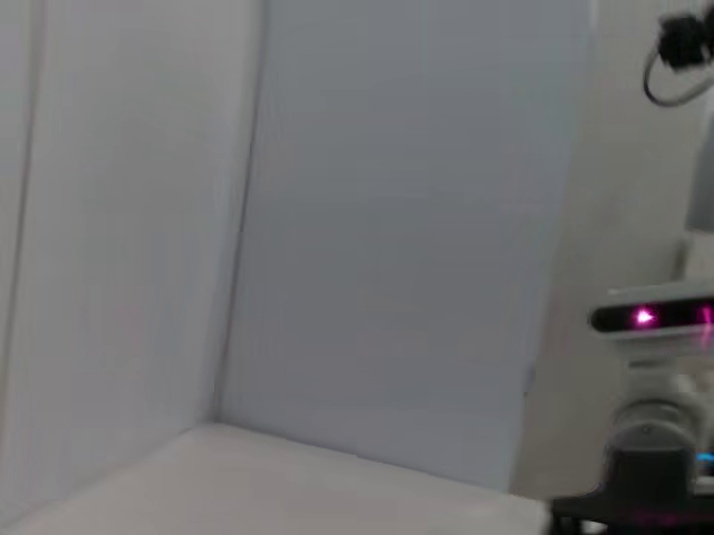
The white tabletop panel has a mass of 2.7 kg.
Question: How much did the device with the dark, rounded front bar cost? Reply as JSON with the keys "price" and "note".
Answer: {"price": null, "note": "The photo doesn't show what the device cost, so I can't tell."}

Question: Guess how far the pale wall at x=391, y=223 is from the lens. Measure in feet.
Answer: About 2.8 ft

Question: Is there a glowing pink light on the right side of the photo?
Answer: Yes, there is.

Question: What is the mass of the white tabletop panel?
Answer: The white tabletop panel has a mass of 2.7 kg.

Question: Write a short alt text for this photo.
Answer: Blurry view of robotic equipment beside a bare white surface and pale panels

